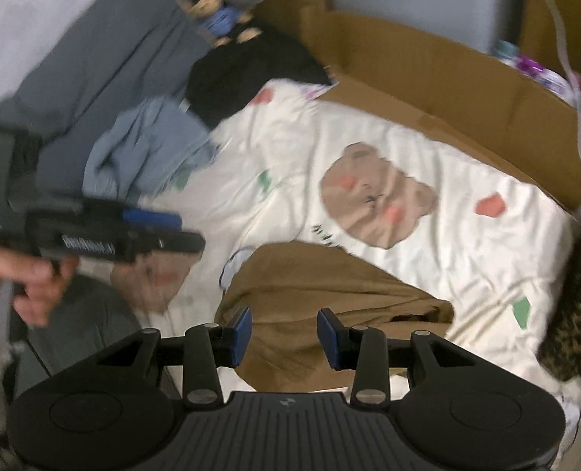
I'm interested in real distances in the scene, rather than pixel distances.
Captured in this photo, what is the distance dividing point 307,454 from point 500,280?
47.6 cm

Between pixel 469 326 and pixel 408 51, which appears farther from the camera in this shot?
pixel 408 51

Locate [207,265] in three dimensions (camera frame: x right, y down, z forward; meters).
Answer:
(-0.137, 0.050, 0.459)

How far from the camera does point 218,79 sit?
614 mm

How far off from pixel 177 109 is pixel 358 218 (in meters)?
0.491

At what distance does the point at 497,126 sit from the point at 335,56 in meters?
0.510

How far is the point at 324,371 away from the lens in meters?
0.324

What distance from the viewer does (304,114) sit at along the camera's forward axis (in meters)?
0.637

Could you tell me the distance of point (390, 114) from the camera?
0.649m

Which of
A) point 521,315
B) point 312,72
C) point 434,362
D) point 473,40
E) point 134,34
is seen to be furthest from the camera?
point 312,72

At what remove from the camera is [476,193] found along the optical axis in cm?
46.6

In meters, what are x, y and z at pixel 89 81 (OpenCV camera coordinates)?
(-0.491, -0.385, 0.502)

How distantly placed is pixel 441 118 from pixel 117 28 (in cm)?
84.0

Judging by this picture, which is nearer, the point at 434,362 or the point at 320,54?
the point at 434,362

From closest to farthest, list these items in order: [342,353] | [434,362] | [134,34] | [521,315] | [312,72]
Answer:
1. [434,362]
2. [342,353]
3. [521,315]
4. [134,34]
5. [312,72]

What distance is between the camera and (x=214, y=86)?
2.033 ft

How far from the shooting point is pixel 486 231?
16.66 inches

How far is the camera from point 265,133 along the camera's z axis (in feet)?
1.991

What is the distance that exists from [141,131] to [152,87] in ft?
0.531

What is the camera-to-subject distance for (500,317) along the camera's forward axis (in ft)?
1.119

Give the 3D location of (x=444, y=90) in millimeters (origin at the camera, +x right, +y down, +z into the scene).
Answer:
(357, -341, 538)

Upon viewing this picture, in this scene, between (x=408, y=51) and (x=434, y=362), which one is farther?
(x=408, y=51)

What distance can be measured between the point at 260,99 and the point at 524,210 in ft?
2.060
